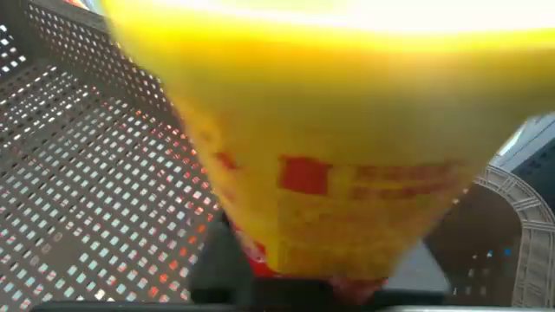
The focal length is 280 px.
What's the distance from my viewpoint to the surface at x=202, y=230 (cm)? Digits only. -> 22.9
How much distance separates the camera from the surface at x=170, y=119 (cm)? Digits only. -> 29.0
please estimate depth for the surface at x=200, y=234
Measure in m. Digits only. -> 0.227
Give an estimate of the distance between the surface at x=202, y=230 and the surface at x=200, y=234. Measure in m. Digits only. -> 0.004
